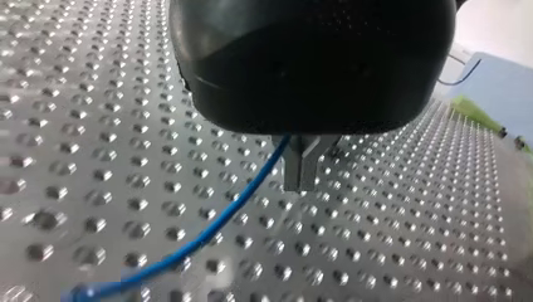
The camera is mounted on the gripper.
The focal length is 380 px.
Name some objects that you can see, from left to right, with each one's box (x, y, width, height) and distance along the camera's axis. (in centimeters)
light blue panel: [449, 53, 84, 93], 87.0 cm
green object: [451, 96, 52, 36], 59.6 cm

